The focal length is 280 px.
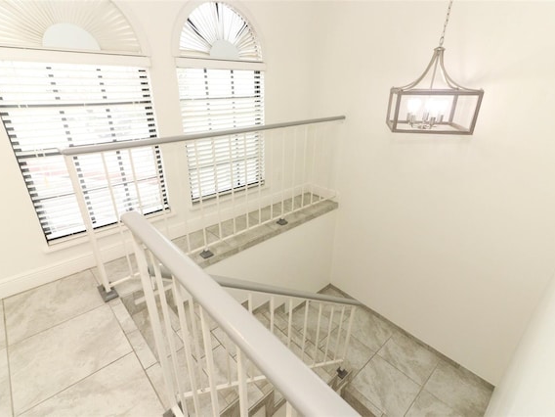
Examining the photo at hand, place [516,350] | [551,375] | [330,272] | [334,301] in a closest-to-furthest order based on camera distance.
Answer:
[551,375]
[334,301]
[516,350]
[330,272]

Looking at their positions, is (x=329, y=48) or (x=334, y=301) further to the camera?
(x=329, y=48)

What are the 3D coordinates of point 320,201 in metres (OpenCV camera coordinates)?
(0.54, -0.09, 3.43)

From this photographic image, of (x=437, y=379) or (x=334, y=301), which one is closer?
(x=334, y=301)

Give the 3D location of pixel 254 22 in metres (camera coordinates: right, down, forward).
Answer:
(-0.21, -1.73, 2.57)

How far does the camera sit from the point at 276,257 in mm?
3001

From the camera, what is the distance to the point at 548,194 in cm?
197

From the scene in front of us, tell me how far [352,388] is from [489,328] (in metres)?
1.41

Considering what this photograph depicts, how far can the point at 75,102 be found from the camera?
6.43 feet

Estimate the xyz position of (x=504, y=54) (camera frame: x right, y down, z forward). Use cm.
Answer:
(166, -112, 194)

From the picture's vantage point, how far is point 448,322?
2.80 m

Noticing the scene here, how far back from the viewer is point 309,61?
3162mm

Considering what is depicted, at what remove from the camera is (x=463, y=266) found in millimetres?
2565

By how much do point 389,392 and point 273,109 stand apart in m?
3.08

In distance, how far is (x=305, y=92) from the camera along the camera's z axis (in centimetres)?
326

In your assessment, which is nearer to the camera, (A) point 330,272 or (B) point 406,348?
(B) point 406,348

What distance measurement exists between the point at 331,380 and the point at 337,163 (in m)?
2.22

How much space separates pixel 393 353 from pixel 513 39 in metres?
3.02

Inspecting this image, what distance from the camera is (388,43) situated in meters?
2.51

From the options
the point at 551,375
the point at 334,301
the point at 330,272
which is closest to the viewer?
the point at 551,375

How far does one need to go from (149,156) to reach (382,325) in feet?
10.3

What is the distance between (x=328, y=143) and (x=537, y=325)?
8.02 ft

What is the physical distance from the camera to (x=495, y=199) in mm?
2229
